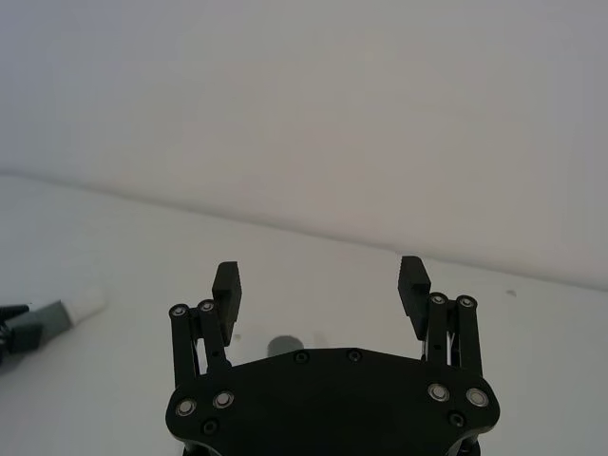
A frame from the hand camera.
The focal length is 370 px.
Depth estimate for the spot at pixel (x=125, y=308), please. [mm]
332 mm, roughly.
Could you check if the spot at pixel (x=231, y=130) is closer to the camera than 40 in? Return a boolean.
true
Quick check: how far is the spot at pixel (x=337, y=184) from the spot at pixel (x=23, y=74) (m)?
It's about 0.414 m.
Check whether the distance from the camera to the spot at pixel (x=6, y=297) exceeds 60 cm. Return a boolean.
false
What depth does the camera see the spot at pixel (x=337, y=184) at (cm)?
About 42.9 cm from the camera.
